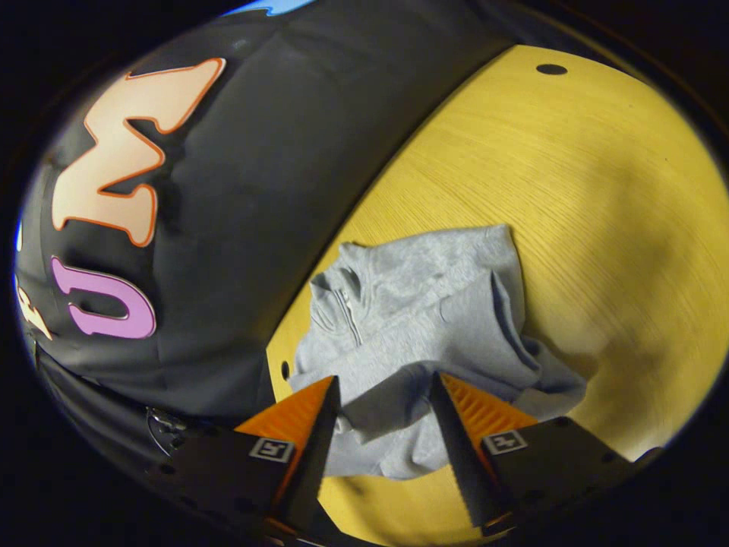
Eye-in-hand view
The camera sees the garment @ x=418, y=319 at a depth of 0.193 m.
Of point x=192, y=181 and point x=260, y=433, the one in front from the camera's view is point x=260, y=433.
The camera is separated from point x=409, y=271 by 0.226 m.
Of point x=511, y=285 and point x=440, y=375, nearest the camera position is point x=440, y=375.
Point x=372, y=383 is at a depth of 0.226 m.
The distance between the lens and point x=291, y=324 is 0.460 m.
